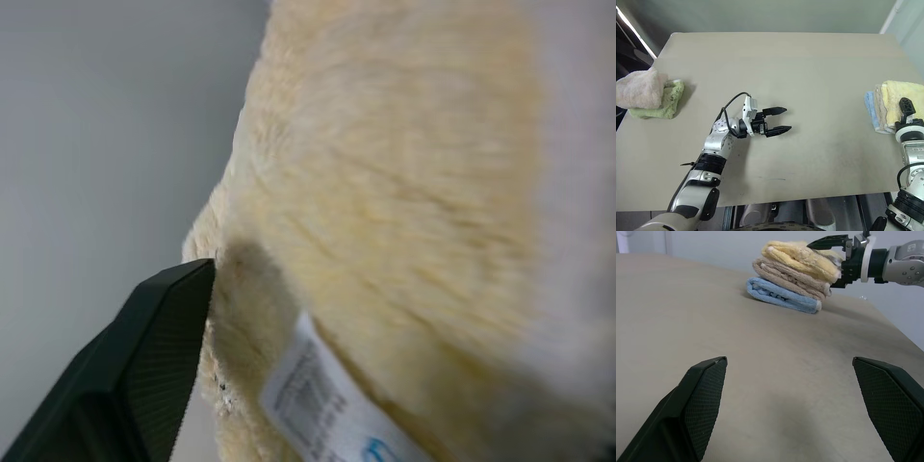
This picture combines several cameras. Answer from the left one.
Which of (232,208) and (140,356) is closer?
(140,356)

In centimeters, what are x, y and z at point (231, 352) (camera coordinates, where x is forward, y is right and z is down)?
(9.7, -1.8, 3.1)

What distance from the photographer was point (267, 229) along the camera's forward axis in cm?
9.0

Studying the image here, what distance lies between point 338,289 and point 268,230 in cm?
2.7

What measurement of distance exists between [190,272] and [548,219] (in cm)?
7.2

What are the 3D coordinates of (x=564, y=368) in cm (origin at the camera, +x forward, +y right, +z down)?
(5.7, 4.0, 2.1)

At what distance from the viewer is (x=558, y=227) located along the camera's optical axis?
0.073 m

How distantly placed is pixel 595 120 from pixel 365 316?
5.9 centimetres

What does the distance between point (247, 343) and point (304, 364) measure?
25 millimetres

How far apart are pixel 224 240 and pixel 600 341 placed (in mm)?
76

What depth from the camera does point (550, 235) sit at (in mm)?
68

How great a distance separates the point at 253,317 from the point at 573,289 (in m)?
0.065

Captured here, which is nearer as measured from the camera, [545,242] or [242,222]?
[545,242]

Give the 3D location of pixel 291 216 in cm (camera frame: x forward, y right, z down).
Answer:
(8.2, -0.3, -0.3)

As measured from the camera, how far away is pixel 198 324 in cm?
8.2

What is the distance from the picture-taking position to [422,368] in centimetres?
6.3

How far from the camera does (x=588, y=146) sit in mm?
73

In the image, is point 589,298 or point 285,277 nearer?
point 589,298

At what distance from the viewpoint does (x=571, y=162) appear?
0.240 ft

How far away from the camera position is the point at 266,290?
0.292 ft

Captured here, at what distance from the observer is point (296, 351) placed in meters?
0.074
